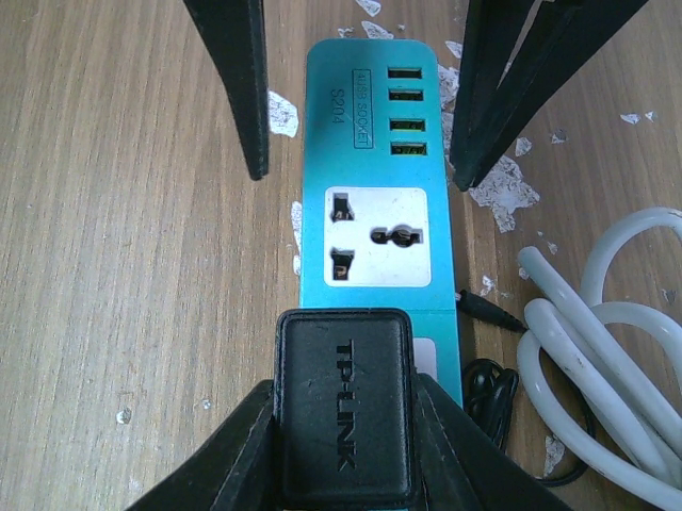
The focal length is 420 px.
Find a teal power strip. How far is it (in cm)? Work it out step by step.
Location: (375, 240)
Opposite edges: (303, 227), (449, 218)
Span in the image = sqrt((449 - 303)^2 + (227 - 218)^2) = 146 px
Actual span ≈ 4.8 cm
Depth = focal length * actual span / span in the image = 420 * 4.8 / 146 = 13.8 cm
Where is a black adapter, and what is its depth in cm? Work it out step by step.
Location: (344, 369)
Opposite edges: (274, 412), (411, 405)
Span in the image = sqrt((411 - 274)^2 + (412 - 405)^2) = 137 px
Actual span ≈ 2.5 cm
Depth = focal length * actual span / span in the image = 420 * 2.5 / 137 = 7.7 cm
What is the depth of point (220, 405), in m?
0.15
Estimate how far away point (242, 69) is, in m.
0.10
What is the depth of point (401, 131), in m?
0.15
